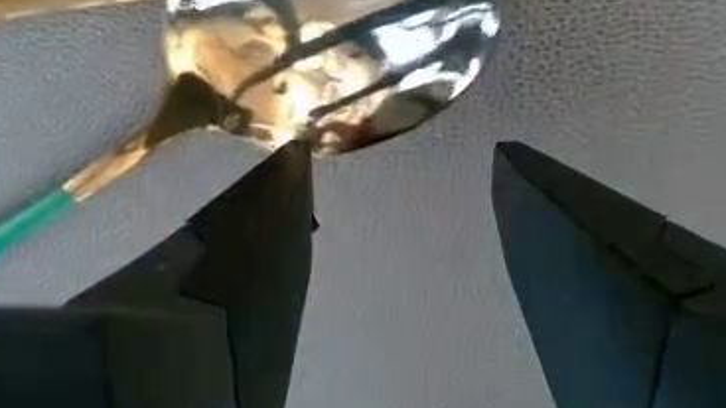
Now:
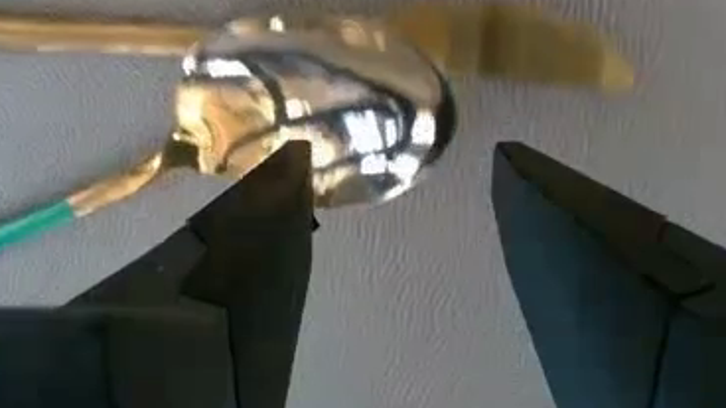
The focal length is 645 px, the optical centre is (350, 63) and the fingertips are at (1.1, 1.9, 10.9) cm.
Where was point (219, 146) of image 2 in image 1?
[223, 94]
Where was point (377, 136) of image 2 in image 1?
[422, 39]
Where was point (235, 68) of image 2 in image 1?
out of view
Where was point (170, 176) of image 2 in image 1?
[170, 142]
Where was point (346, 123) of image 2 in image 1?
[378, 34]
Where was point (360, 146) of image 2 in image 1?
[398, 58]
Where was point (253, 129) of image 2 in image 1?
[260, 67]
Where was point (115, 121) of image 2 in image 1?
[101, 85]
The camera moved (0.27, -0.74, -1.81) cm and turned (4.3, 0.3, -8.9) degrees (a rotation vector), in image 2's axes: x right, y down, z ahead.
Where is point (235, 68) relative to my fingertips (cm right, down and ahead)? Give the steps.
Match in image 1: out of view, so can't triangulate
Depth ~ 13.5 cm
Right of the camera = (x - centre x) * depth / focal length = (235 - 350) * 13.5 / 645 = -2.4 cm
Down from the camera = (y - centre y) * depth / focal length = (68 - 63) * 13.5 / 645 = 0.1 cm
From the fingertips = (right, down, depth) - fingertips = (-2.4, 0.1, 13.5) - (1.1, 1.9, 10.9) = (-3.5, -1.8, 2.6) cm
Between the fingers? no
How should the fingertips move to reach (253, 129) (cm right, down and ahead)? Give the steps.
Match in image 1: (260, 67)
Lens distortion: small
With the camera's turn undone = (260, 67) rotated by (-4.3, -0.3, 8.9) degrees = (253, 101)
Disparity in y = 101 - 129 = -28 px
Pixels from centre = 101 - 63 = 38 px
Depth = (focal length * move down - pixels from centre * move ahead) / disparity = (645 * (-0.74) - 38 * (-1.81)) / (-28) = (-477.3 - (-68.78)) / (-28) = -408.52 / (-28) = 14.6 cm
Right of the camera = (x - centre x) * depth / focal length = (253 - 350) * 14.6 / 645 = -2.2 cm
Down from the camera = (y - centre y) * depth / focal length = (129 - 63) * 14.6 / 645 = 1.5 cm
From the fingertips = (right, down, depth) - fingertips = (-2.2, 1.5, 14.6) - (1.1, 1.9, 10.9) = (-3.3, -0.4, 3.7) cm
Between the fingers? no
